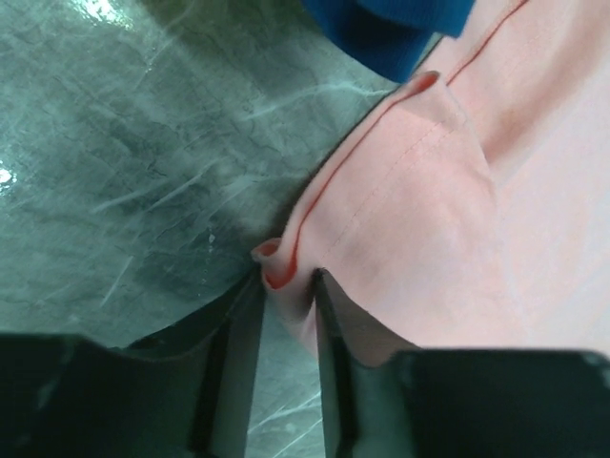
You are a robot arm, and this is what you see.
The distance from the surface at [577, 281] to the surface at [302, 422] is 25.7 centimeters.
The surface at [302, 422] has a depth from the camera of 20.0 centimeters.
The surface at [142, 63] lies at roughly 10.7 centimeters from the camera.
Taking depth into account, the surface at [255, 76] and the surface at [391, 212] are 8.0 centimeters apart.
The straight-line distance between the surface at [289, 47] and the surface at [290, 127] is 2.7 centimeters.
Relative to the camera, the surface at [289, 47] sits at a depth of 12.6 centimeters.
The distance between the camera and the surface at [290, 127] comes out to 13.6 centimeters.
